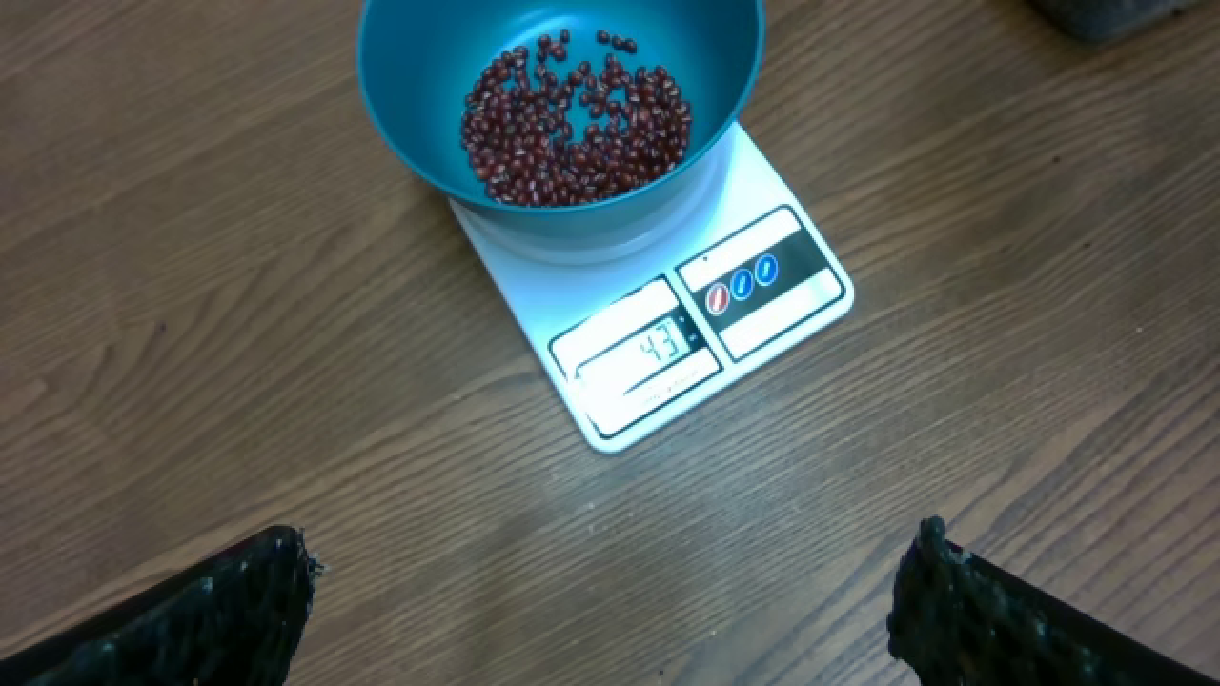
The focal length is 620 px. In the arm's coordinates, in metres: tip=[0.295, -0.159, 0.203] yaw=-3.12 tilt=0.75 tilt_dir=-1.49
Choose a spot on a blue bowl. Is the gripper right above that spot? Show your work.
Blue bowl: at (429, 40)
Spot straight below the gripper: (633, 541)
Gap right in the image ≈ -0.094 m
Gap up in the image ≈ 0.225 m
Image right, in the arm's axes = (cos(yaw), sin(yaw)) = (cos(-3.12), sin(-3.12)) = (-1.000, -0.022)
Image up, in the arm's axes = (-sin(yaw), cos(yaw)) = (0.022, -1.000)
Move = gap right × image right + gap up × image up = -0.094 × (-1.000, -0.022) + 0.225 × (0.022, -1.000) = (0.099, -0.223) m
Goal = tip + move = (0.295, -0.159) + (0.099, -0.223) = (0.394, -0.382) m
Distance to move = √(0.099² + (-0.223)²) = 0.244 m
Lined up (within 0.02 m)? 0.244 ≥ 0.02, so no
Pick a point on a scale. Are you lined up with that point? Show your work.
Scale: at (658, 313)
Spot straight below the gripper: (633, 541)
Gap right in the image ≈ 0.013 m
Gap up in the image ≈ 0.108 m
Image right, in the arm's axes = (cos(yaw), sin(yaw)) = (cos(-3.12), sin(-3.12)) = (-1.000, -0.022)
Image up, in the arm's axes = (-sin(yaw), cos(yaw)) = (0.022, -1.000)
Move = gap right × image right + gap up × image up = 0.013 × (-1.000, -0.022) + 0.108 × (0.022, -1.000) = (-0.011, -0.108) m
Goal = tip + move = (0.295, -0.159) + (-0.011, -0.108) = (0.284, -0.267) m
Distance to move = √((-0.011)² + (-0.108)²) = 0.109 m
Lined up (within 0.02 m)? 0.109 ≥ 0.02, so no
